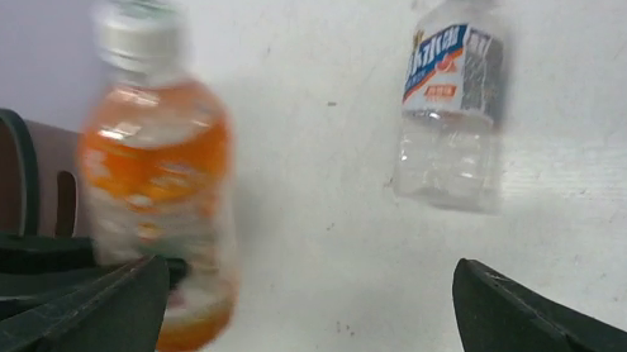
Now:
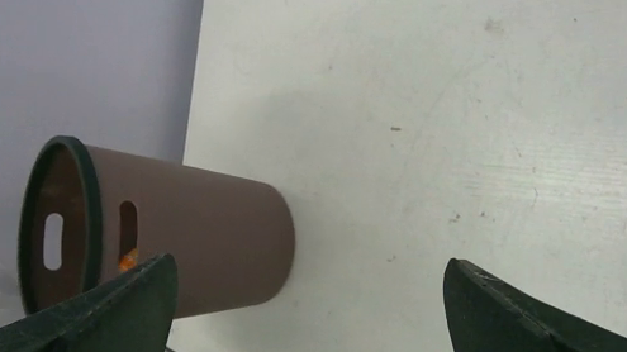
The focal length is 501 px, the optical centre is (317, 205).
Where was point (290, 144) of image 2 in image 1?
[231, 126]
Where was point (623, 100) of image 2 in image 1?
[532, 66]
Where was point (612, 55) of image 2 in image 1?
[521, 26]
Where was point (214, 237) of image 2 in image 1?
hidden
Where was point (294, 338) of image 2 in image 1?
[238, 315]
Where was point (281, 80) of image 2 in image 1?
[222, 65]
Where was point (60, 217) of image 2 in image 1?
out of view
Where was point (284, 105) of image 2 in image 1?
[225, 89]
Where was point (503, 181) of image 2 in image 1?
[431, 146]
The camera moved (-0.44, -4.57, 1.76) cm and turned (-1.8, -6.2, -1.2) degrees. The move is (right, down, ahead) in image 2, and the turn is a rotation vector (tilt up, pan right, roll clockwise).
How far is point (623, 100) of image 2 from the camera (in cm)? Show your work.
Same point in image 1: (532, 66)
Lens distortion: small
Without the rotation = (532, 66) rotated by (1.8, 6.2, 1.2) degrees = (605, 46)
Shift in y = 46 - 100 = -54 px
Pixels from centre = 46 - 205 = -159 px
Depth = (focal length · move down - pixels from centre · move ahead) / shift = (501 · (-4.57) - (-159) · 1.76) / (-54) = (-2289.57 - (-279.84)) / (-54) = -2009.73 / (-54) = 37.2 cm
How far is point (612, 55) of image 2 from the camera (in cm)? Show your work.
Same point in image 1: (521, 26)
Lens distortion: small
Without the rotation = (521, 26) rotated by (1.8, 6.2, 1.2) degrees = (595, 3)
Shift in y = 3 - 55 = -52 px
Pixels from centre = 3 - 205 = -202 px
Depth = (focal length · move down - pixels from centre · move ahead) / shift = (501 · (-4.57) - (-202) · 1.76) / (-52) = (-2289.57 - (-355.52)) / (-52) = -1934.05 / (-52) = 37.2 cm
